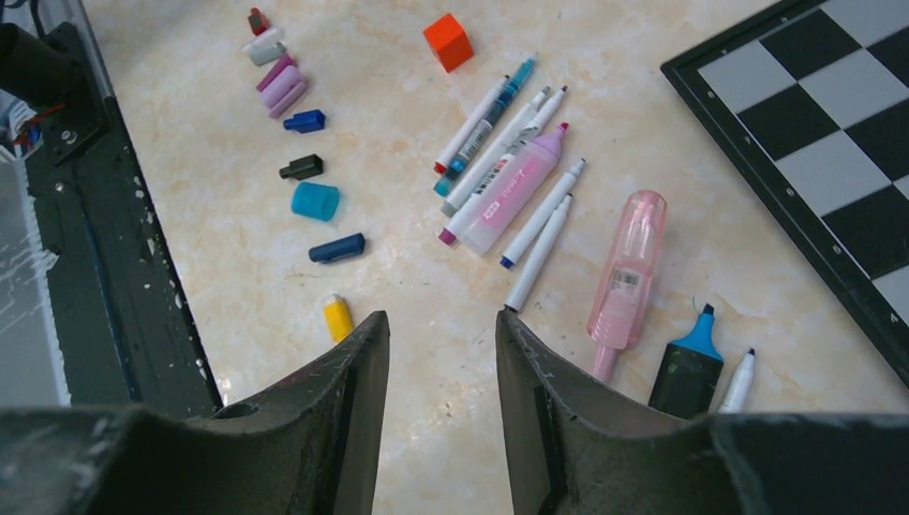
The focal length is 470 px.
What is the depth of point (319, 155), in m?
0.368
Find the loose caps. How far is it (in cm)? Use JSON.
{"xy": [304, 120], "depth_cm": 36.8}
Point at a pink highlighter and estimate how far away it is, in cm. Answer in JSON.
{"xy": [627, 274], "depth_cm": 25.2}
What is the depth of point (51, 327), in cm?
39.6
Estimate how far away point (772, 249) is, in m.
0.250
